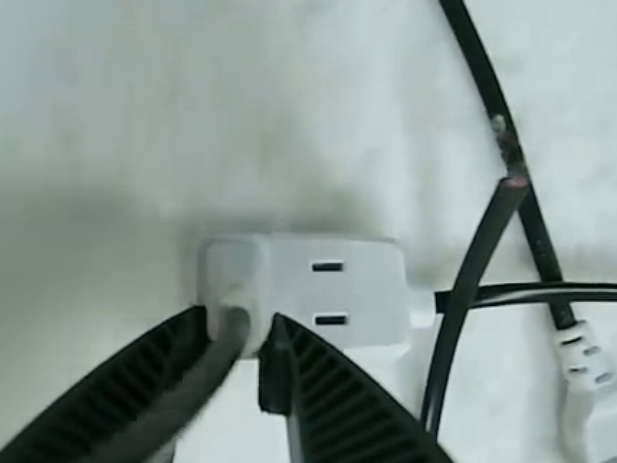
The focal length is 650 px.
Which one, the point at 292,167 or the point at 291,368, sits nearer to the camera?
the point at 291,368

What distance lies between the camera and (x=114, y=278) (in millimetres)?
148

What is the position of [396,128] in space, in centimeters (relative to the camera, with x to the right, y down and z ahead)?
(2.0, -2.4, 15.1)

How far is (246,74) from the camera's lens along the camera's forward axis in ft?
0.473

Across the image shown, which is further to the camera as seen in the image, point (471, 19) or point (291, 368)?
point (471, 19)

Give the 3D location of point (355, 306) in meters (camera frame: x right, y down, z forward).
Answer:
(0.010, 0.016, 0.141)

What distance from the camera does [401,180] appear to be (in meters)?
0.154

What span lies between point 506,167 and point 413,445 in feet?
0.274

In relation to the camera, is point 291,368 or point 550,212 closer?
point 291,368

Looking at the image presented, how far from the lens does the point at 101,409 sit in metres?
0.098

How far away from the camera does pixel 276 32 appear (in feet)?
0.470

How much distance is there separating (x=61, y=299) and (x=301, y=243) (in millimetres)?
58

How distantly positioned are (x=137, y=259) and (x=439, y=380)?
78 mm

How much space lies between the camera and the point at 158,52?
141 mm

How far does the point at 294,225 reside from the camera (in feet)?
0.499

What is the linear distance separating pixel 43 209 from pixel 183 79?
43 millimetres

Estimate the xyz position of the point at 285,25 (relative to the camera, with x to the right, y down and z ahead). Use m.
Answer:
(-0.005, -0.045, 0.143)

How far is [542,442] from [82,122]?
139mm

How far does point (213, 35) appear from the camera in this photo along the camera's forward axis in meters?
0.141

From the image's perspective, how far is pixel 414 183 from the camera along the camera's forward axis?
0.154 metres
